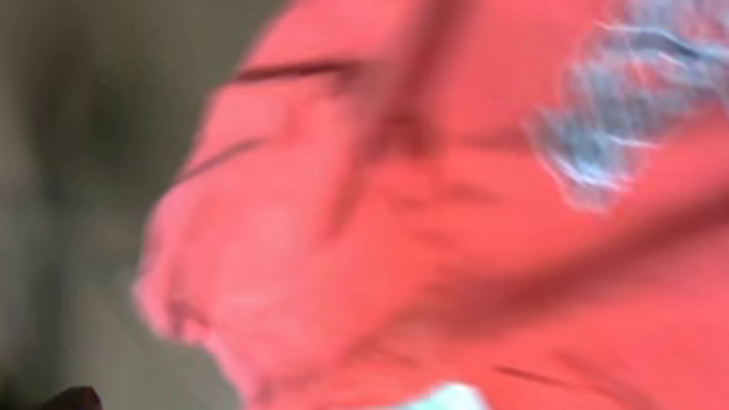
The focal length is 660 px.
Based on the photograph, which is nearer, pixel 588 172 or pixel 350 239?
pixel 588 172

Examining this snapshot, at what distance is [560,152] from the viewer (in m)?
0.252

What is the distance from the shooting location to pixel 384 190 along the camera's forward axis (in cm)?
29.9

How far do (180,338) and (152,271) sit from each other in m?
0.042

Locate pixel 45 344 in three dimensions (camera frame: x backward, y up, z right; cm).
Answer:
(-45.8, -9.3, -21.1)

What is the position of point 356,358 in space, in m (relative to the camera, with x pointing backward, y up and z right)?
(-0.322, -0.075, -0.003)

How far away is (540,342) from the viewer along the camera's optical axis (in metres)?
0.271

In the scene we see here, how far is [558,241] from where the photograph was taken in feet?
0.853

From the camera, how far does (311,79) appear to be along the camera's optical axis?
307 mm

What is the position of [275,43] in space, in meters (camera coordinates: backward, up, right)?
(-0.316, 0.077, -0.041)

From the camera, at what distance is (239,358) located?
365 mm

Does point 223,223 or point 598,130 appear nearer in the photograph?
point 598,130

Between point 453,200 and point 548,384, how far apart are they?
88 mm

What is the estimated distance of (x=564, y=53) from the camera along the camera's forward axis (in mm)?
245

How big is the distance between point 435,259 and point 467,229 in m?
0.022

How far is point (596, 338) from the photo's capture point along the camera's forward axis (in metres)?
0.259

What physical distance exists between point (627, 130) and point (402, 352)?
14.4 cm

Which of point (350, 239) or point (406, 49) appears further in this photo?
point (350, 239)

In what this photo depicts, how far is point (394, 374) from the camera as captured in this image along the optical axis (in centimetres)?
31.2

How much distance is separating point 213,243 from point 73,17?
0.159 m

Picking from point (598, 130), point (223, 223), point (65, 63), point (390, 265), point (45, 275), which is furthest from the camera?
point (45, 275)

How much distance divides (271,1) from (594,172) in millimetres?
173

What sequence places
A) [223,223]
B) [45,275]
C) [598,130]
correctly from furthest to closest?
[45,275] → [223,223] → [598,130]
